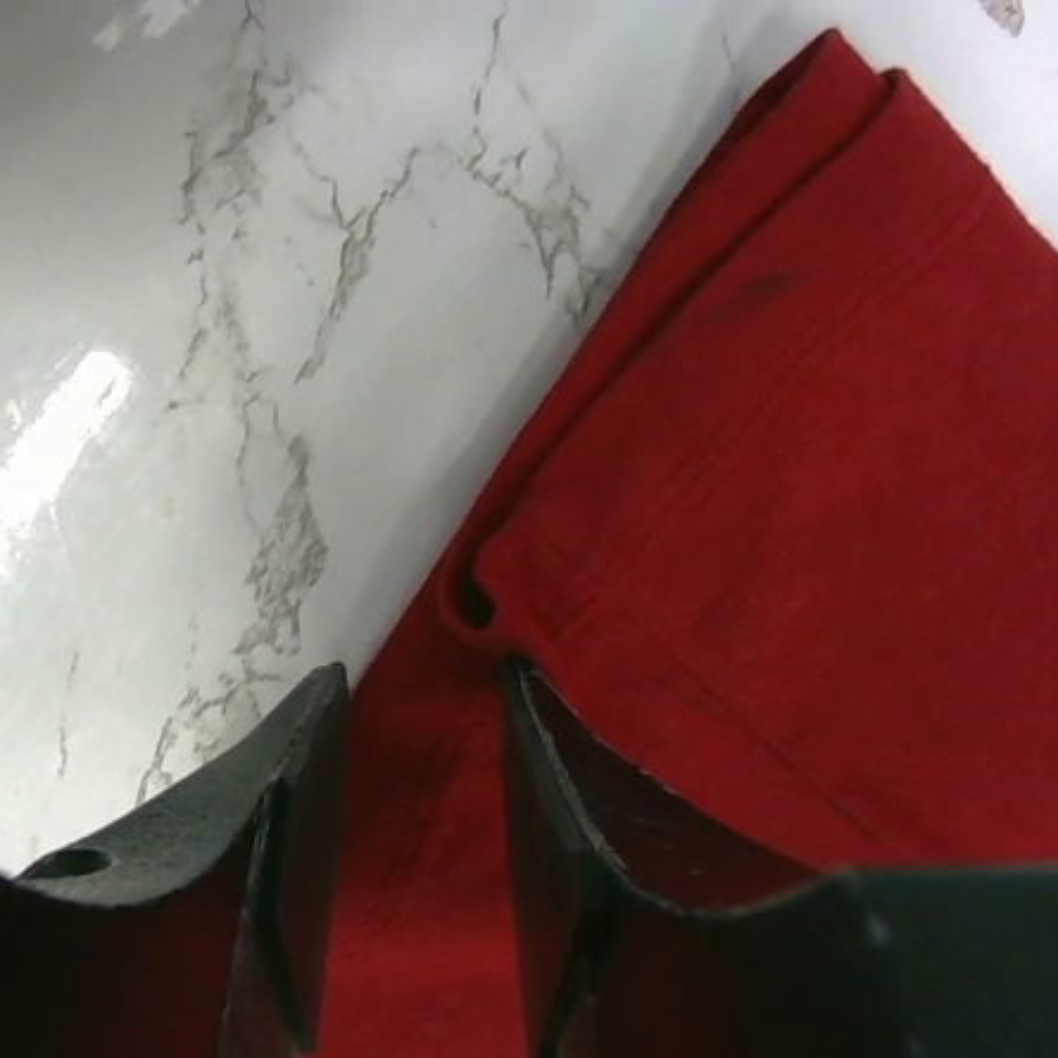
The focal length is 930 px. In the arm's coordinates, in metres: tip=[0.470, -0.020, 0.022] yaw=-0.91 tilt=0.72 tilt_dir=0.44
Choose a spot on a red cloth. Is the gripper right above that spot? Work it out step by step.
Red cloth: pixel (830, 521)
Spot straight below the gripper: (413, 681)
Error right in the image ≈ 0.070 m
Error up in the image ≈ 0.025 m
Image right, in the arm's axes = (cos(yaw), sin(yaw)) = (cos(-0.91), sin(-0.91)) = (0.614, -0.790)
Image up, in the arm's axes = (-sin(yaw), cos(yaw)) = (0.790, 0.614)
Move = error right × image right + error up × image up = 0.070 × (0.614, -0.790) + 0.025 × (0.790, 0.614) = (0.063, -0.040) m
New position = tip + move = (0.470, -0.020) + (0.063, -0.040) = (0.533, -0.060) m
Distance to move = √(0.063² + (-0.040)²) = 0.075 m
Lined up (within 0.02 m)? 0.075 ≥ 0.02, so no
